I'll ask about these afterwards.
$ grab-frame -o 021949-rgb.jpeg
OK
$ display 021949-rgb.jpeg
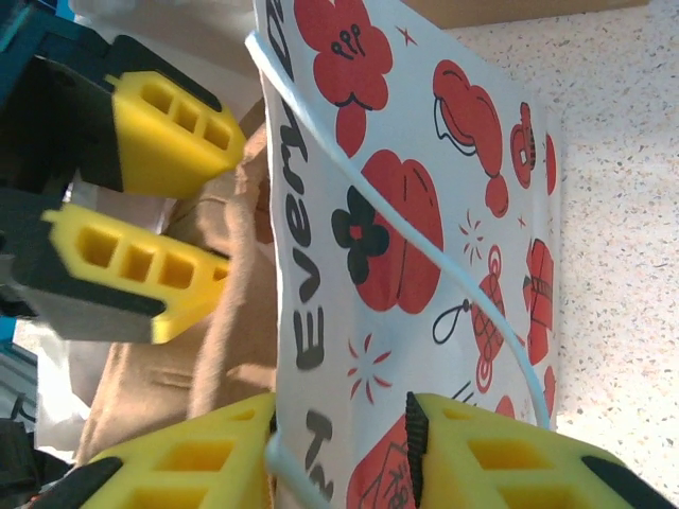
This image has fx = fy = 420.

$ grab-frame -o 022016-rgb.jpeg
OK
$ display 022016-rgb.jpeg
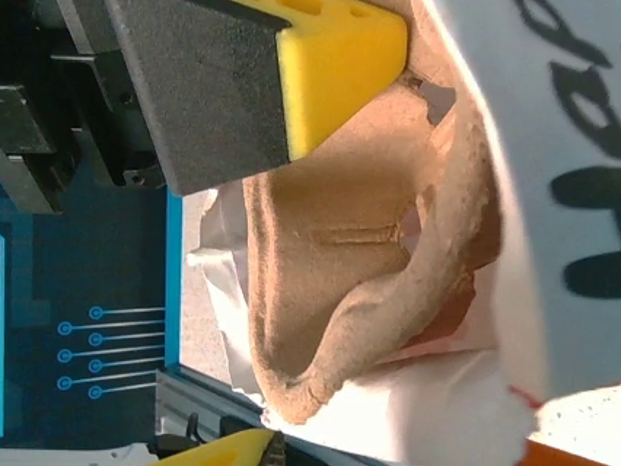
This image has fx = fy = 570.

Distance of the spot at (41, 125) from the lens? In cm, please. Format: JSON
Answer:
{"estimate_cm": 13.3}
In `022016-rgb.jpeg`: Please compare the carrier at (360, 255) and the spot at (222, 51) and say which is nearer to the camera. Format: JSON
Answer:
{"estimate": "spot at (222, 51)"}
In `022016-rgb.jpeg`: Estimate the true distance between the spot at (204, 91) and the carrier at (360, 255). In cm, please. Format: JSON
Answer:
{"estimate_cm": 5.6}
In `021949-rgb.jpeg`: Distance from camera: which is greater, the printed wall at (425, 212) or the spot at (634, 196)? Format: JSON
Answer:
{"estimate": "spot at (634, 196)"}
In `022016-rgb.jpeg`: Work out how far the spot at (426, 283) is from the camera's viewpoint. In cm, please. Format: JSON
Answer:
{"estimate_cm": 7.8}
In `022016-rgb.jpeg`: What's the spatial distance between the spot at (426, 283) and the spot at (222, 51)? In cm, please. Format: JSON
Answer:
{"estimate_cm": 7.0}
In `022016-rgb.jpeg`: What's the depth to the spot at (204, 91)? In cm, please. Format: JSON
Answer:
{"estimate_cm": 12.7}
